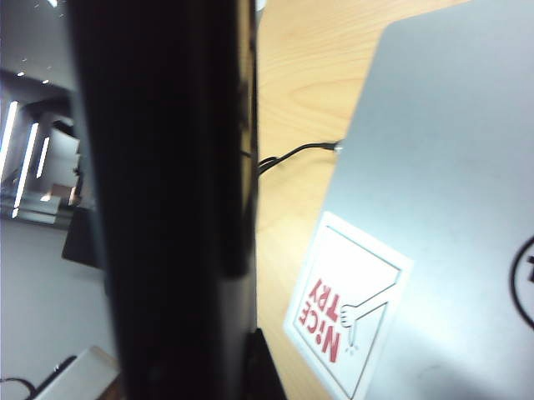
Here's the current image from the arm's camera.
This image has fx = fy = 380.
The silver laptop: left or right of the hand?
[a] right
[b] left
a
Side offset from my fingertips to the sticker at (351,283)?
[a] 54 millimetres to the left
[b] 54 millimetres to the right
b
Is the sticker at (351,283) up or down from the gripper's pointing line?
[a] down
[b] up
a
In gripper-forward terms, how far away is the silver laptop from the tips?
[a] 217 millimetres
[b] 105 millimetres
b
